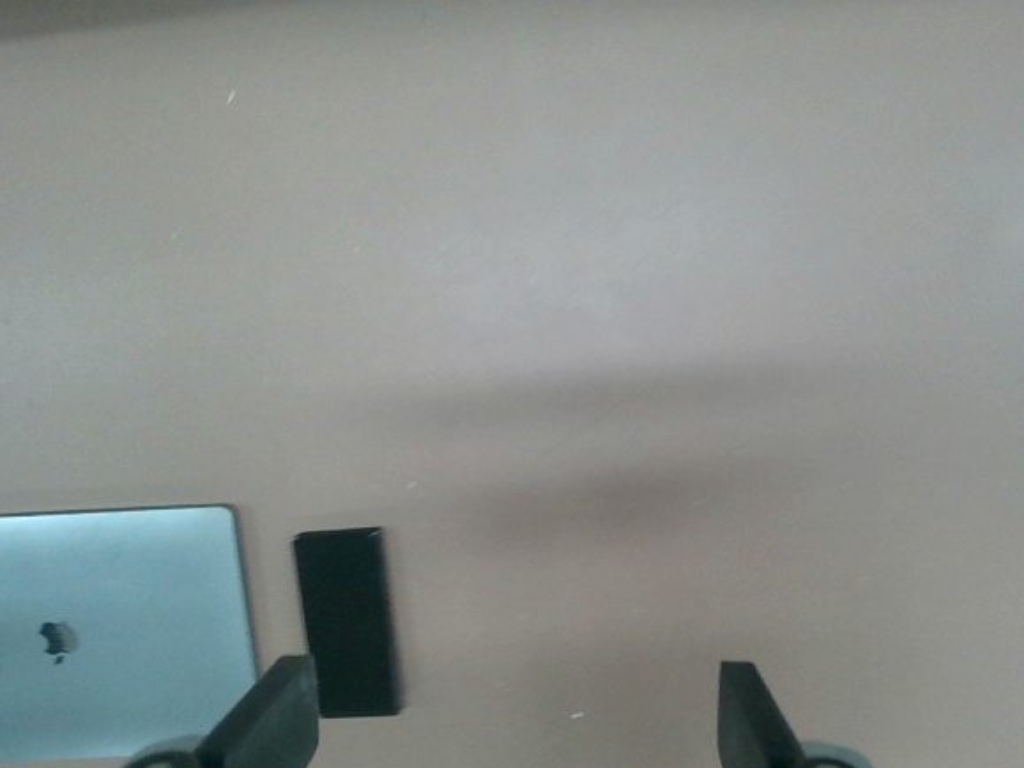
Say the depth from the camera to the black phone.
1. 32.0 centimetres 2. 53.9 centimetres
2. 53.9 centimetres
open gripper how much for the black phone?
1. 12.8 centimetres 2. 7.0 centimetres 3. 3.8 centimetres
2. 7.0 centimetres
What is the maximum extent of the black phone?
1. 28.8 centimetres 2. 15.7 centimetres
2. 15.7 centimetres
